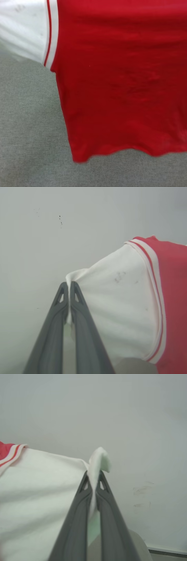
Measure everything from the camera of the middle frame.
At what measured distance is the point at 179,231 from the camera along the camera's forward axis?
2.312 ft

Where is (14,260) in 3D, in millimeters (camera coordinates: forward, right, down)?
(465, -314, -79)

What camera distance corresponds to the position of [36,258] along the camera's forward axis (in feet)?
1.620

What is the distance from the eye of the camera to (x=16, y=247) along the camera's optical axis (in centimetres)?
45.6

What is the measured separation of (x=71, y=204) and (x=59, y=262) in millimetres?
236

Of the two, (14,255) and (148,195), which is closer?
(14,255)

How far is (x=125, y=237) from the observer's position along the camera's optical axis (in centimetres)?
60.8

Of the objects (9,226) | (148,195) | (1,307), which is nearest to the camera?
(9,226)

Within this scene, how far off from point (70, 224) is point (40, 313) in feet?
1.352

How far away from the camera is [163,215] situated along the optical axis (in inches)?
25.50

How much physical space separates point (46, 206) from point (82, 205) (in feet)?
0.470

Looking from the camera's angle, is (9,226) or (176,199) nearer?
(9,226)

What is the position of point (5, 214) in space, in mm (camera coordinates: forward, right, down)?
(408, -319, -240)

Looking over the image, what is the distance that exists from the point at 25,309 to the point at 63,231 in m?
0.379

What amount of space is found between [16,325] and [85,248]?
466mm

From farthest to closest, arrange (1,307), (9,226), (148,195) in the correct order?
(148,195) → (1,307) → (9,226)

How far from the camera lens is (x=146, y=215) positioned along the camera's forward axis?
61.7 cm

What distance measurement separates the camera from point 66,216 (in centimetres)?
49.4

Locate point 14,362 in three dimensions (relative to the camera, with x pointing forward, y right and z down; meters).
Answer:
(0.580, -0.388, 0.410)

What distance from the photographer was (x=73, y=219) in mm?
505

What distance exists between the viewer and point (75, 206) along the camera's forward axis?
49.6cm

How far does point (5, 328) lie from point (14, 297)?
0.160m

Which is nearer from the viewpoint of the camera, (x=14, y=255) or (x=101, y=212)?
(x=14, y=255)
